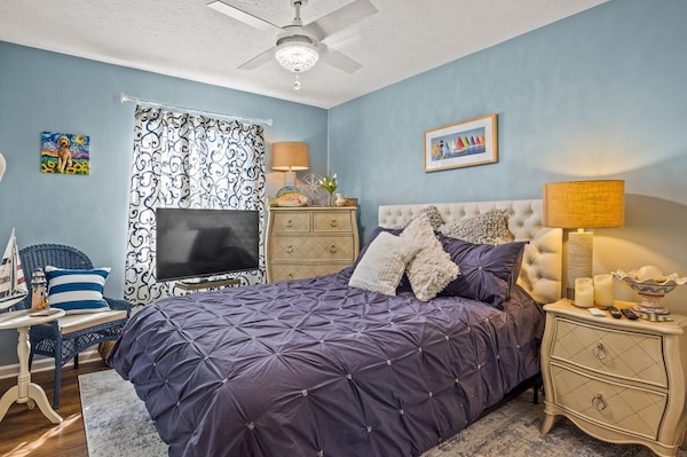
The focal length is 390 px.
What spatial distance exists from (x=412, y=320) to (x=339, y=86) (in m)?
3.03

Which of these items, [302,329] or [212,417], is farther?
[302,329]

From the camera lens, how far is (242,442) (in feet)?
4.05

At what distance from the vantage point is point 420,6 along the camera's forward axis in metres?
2.61

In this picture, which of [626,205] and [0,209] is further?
[0,209]

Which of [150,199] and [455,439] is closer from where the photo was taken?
[455,439]

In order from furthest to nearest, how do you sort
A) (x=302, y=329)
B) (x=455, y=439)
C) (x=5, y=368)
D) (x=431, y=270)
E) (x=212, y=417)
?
(x=5, y=368)
(x=431, y=270)
(x=455, y=439)
(x=302, y=329)
(x=212, y=417)

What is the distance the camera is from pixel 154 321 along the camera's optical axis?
84.4 inches

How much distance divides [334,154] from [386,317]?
3.27m

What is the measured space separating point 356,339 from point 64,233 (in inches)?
120

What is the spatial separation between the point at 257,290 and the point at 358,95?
2826 mm

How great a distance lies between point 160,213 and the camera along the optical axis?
11.7 ft

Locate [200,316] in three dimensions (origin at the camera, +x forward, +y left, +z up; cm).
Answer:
(205, 77, -47)

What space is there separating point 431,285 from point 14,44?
151 inches

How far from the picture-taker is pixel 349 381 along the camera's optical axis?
1525 mm

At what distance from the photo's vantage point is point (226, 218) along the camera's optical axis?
401 cm

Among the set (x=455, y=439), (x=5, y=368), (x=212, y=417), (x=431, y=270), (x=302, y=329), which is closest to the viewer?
(x=212, y=417)

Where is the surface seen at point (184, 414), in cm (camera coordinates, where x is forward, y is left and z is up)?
(145, 61, -71)

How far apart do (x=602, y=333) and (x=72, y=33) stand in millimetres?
4102

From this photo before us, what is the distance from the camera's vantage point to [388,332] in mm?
1829

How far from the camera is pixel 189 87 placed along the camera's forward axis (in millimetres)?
3998

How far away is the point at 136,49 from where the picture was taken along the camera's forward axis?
3242 millimetres

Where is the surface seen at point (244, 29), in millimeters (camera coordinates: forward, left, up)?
(2891, 744, 1491)
